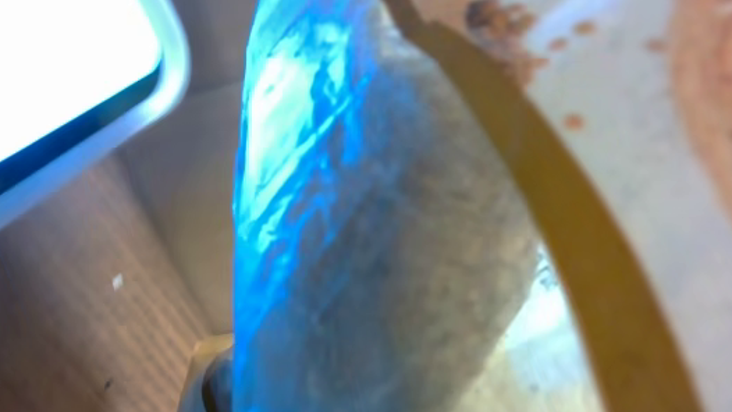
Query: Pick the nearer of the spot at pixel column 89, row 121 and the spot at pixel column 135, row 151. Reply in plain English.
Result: Comparing the spot at pixel column 89, row 121 with the spot at pixel column 135, row 151, the nearer to the camera is the spot at pixel column 89, row 121.
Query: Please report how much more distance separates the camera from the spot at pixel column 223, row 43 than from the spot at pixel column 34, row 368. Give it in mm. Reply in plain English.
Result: The camera's distance to the spot at pixel column 223, row 43 is greater than its distance to the spot at pixel column 34, row 368 by 33mm.
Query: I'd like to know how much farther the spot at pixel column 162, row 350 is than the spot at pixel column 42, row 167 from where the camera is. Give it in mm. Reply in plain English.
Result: Measured from the camera, the spot at pixel column 162, row 350 sits behind the spot at pixel column 42, row 167 by 116mm.
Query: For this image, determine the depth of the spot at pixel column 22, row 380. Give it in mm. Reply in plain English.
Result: The spot at pixel column 22, row 380 sits 158mm from the camera.
